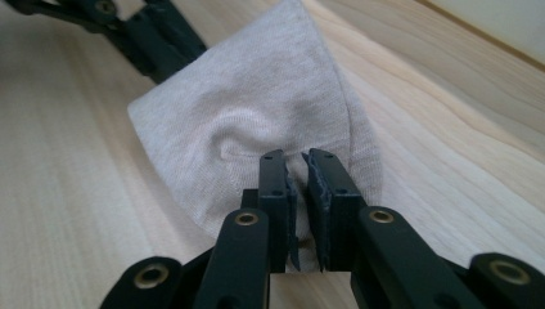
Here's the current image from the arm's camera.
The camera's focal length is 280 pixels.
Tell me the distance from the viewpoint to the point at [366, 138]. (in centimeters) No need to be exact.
10 centimeters
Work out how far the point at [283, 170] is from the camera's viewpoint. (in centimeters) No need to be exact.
8 centimeters
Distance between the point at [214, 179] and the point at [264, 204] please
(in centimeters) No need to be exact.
4 centimeters
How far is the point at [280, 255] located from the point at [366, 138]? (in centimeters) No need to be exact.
6 centimeters
